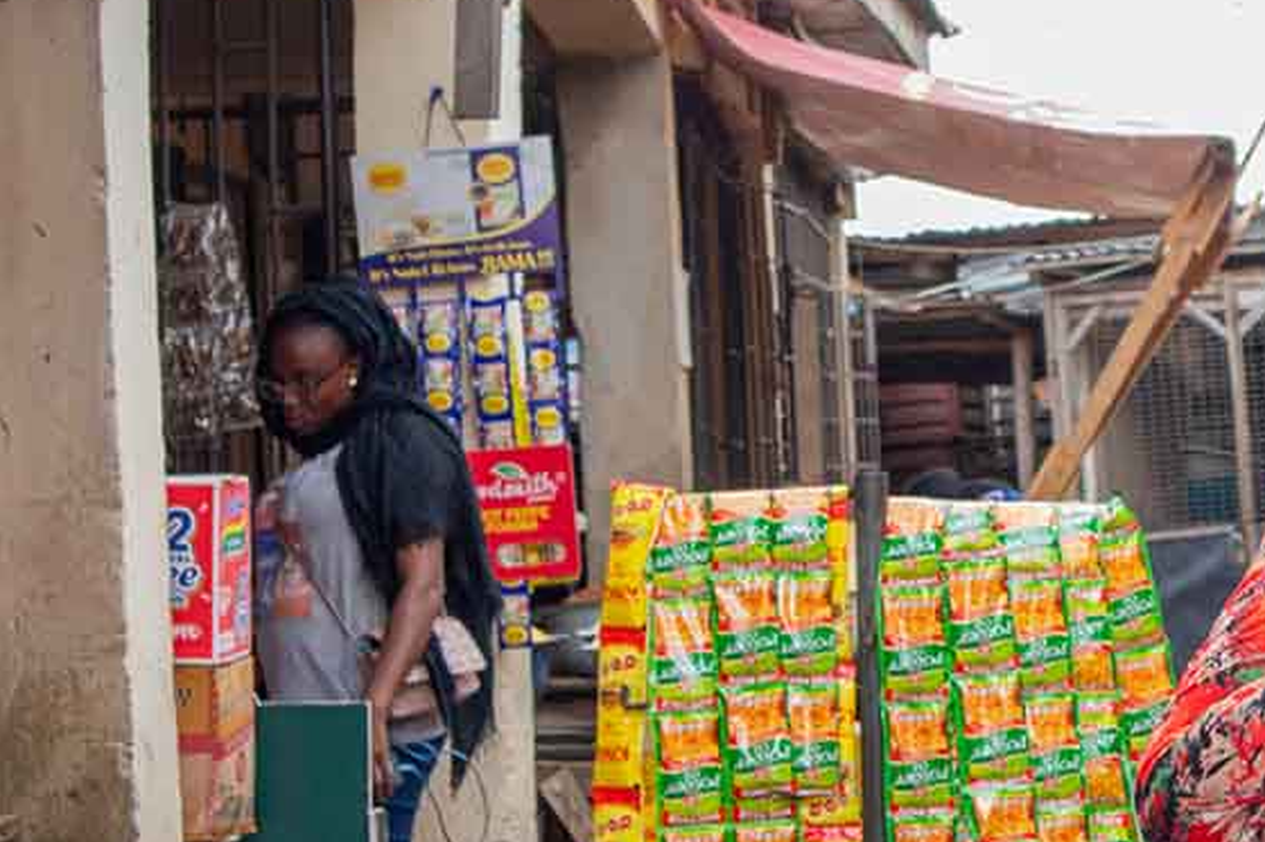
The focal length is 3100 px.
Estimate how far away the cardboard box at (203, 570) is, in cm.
573.4
